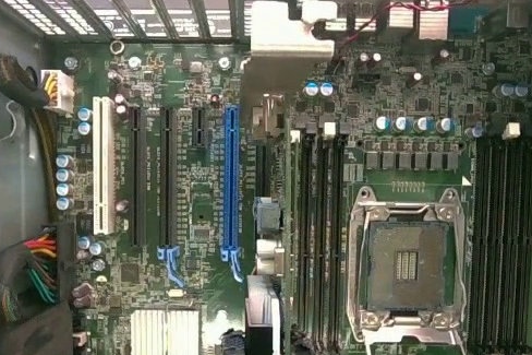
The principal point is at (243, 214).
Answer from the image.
Roughly where is the CPU socket relative to the camera, in m? Use x right, y down, z forward for the axes and give x, y, z.
(0.107, 0.033, 0.281)
